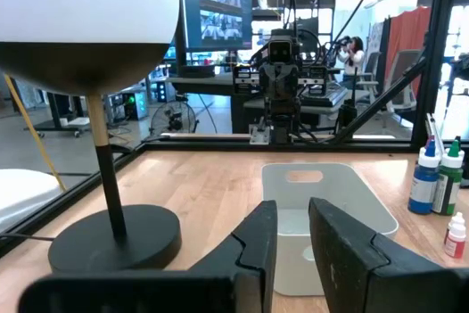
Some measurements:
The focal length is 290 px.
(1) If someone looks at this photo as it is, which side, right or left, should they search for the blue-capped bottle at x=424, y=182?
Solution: Right.
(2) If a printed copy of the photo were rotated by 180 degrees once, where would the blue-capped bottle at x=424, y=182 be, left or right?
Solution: Left.
